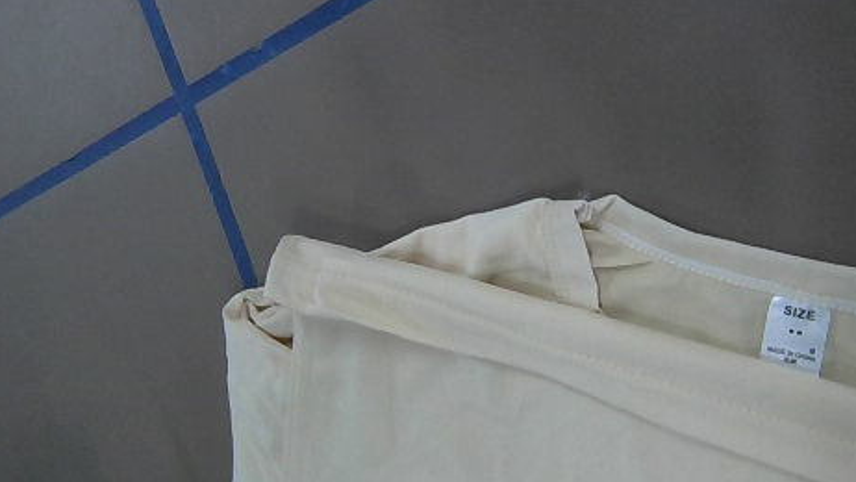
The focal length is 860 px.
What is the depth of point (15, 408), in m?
0.530
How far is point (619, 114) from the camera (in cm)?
32.7
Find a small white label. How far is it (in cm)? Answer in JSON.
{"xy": [797, 327], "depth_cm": 30.4}
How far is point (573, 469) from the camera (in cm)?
34.9
